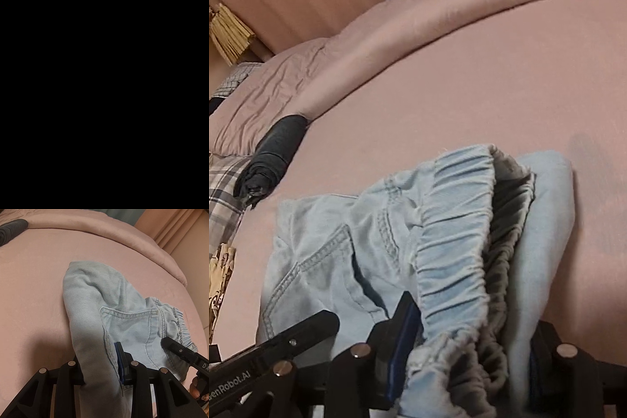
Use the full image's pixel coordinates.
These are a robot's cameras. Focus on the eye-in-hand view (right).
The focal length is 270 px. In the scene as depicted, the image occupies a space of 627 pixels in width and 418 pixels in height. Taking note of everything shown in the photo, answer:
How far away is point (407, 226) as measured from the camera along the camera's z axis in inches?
5.51

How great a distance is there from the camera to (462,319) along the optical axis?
0.078 metres

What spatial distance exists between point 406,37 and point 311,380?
570 millimetres

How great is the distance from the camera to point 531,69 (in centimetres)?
23.2

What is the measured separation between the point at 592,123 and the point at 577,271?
0.111m

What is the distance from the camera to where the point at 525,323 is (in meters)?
0.086

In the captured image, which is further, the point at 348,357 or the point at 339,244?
the point at 339,244

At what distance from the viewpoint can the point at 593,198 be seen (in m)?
0.125

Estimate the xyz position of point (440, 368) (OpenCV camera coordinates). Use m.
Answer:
(0.005, 0.044, 0.066)

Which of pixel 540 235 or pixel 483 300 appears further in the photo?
pixel 540 235

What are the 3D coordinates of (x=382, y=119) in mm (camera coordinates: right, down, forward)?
(-53, -127, 370)

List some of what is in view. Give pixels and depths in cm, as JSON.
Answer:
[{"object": "pants", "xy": [324, 261], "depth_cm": 16.7}, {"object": "dark roll", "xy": [275, 155], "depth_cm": 57.5}]

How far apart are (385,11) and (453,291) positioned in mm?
1075

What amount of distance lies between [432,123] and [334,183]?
158 millimetres

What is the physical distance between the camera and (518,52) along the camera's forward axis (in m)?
0.267

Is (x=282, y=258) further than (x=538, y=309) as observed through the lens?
Yes

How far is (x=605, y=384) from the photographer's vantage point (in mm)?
51

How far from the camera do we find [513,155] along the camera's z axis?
0.606 ft
